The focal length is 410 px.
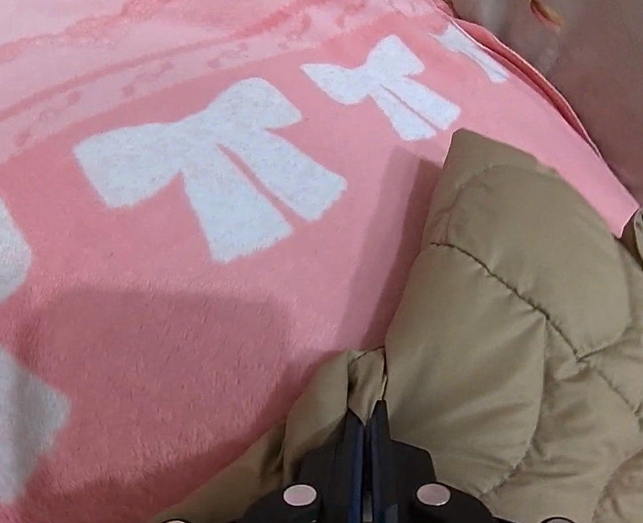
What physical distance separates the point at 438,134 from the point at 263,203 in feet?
0.48

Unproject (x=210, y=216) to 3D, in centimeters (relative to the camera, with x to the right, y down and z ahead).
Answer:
(-4.3, -1.8, 15.2)

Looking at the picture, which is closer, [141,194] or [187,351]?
[187,351]

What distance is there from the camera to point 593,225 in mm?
165

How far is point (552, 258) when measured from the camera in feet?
0.48

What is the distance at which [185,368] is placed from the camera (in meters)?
0.12

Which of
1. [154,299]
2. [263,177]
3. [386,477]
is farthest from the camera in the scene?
[263,177]

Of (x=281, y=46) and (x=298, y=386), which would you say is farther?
(x=281, y=46)

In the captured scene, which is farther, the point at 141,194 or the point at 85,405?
the point at 141,194

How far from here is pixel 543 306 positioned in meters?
0.14

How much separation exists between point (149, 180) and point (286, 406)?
0.328 ft

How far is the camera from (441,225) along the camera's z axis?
0.526ft

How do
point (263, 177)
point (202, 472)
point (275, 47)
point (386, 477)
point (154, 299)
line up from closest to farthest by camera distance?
1. point (386, 477)
2. point (202, 472)
3. point (154, 299)
4. point (263, 177)
5. point (275, 47)

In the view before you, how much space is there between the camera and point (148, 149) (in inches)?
6.21

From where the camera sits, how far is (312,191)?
18.2 cm

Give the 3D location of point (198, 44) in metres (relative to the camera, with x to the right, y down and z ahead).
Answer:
(-0.079, -0.136, 0.221)

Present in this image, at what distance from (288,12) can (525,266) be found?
23.7cm

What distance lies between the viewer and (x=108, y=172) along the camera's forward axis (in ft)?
0.47

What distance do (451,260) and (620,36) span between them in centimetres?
35.4

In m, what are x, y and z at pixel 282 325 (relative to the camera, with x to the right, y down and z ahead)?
(-0.014, 0.022, 0.139)

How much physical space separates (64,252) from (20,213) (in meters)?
0.03

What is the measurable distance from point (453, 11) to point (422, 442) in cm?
46.5

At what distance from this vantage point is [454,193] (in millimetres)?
172
